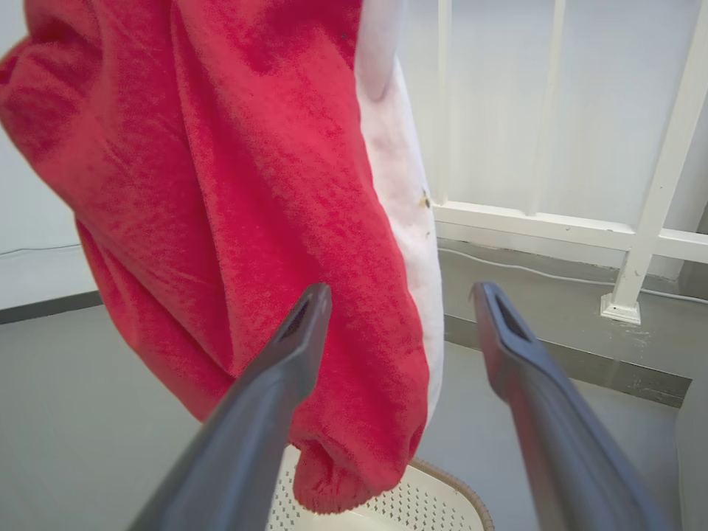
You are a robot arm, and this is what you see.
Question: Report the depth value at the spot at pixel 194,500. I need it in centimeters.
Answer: 5.6 centimeters

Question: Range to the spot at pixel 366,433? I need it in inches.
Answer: 5.6 inches

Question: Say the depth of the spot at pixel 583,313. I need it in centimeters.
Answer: 70.2 centimeters

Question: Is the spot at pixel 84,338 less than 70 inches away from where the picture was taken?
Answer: Yes

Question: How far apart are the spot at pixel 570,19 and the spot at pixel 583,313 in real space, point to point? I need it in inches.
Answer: 24.1 inches

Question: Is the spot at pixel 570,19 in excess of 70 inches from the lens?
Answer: No

